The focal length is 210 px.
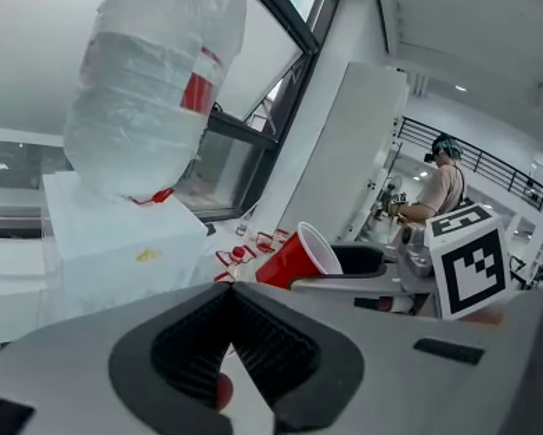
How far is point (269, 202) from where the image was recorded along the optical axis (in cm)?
165.0

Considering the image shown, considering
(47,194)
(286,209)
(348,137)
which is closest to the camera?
(47,194)

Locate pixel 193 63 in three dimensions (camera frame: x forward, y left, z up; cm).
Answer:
(22.9, 10.6, 21.6)

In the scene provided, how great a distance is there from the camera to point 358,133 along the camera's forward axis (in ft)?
4.26

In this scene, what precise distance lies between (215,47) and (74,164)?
0.960 ft

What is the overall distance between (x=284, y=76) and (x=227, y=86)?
1.917 feet

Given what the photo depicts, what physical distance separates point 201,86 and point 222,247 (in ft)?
3.36

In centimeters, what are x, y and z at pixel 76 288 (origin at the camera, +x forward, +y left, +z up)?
(23.2, 28.1, -12.2)

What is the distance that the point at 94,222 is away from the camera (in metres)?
0.27

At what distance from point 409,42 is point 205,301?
328.1cm

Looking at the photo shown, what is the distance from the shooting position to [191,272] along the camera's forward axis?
18.97 inches

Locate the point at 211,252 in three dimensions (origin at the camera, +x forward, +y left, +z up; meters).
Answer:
(1.104, 0.319, -0.197)

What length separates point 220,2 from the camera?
0.667 feet

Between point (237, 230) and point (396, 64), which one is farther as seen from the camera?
point (396, 64)

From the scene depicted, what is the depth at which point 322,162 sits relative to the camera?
1.43 m

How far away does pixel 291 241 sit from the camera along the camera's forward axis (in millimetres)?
213

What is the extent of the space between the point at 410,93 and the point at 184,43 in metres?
9.04

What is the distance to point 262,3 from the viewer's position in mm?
803

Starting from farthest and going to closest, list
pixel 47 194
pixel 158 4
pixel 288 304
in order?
pixel 47 194 → pixel 158 4 → pixel 288 304

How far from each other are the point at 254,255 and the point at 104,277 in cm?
88.8

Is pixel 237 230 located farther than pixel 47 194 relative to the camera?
Yes

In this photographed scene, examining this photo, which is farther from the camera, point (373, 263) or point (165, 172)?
point (165, 172)

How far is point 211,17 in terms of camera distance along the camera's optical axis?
0.21 metres
